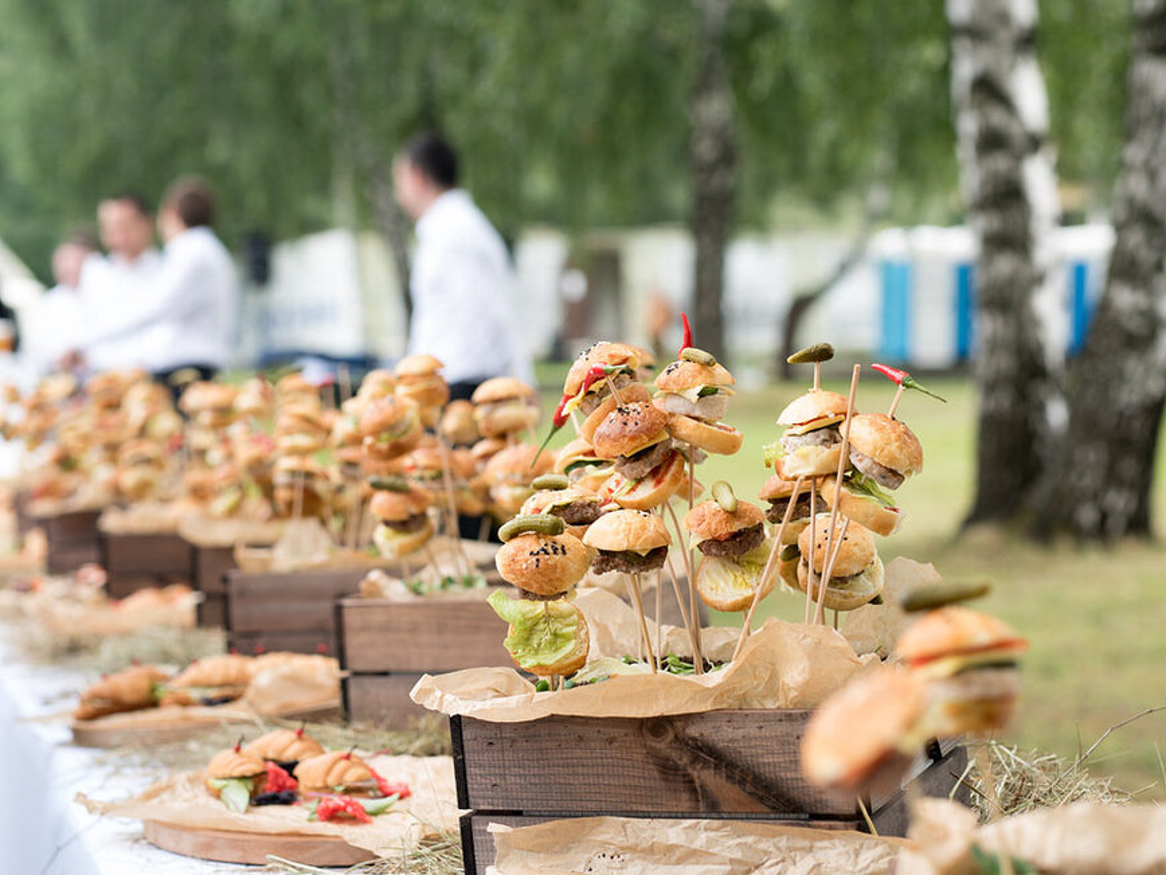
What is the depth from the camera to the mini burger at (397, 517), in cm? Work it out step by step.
Opposite edges: (399, 476), (399, 558)
Physical size across the line of sight ≈ 13.5 cm
Apparent size = 558 - 476 = 82 px
Focal length ≈ 1530 px
Depth = focal length · physical size / apparent size = 1530 · 13.5 / 82 = 251.9 cm
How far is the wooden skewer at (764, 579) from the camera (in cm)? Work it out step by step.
Opposite edges: (800, 478), (737, 658)
Physical size across the line of sight ≈ 20.3 cm
Apparent size = √((800 - 737)² + (658 - 478)²) = 191 px
Depth = focal length · physical size / apparent size = 1530 · 20.3 / 191 = 162.6 cm
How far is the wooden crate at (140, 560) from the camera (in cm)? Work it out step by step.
Opposite edges: (101, 551), (191, 558)
Physical size across the line of sight ≈ 22.3 cm
Apparent size = √((191 - 101)² + (558 - 551)²) = 90 px
Depth = focal length · physical size / apparent size = 1530 · 22.3 / 90 = 379.1 cm
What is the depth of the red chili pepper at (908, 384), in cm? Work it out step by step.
Opposite edges: (871, 364), (945, 403)
Physical size across the line of sight ≈ 8.2 cm
Apparent size = √((945 - 871)² + (403 - 364)²) = 84 px
Depth = focal length · physical size / apparent size = 1530 · 8.2 / 84 = 149.4 cm
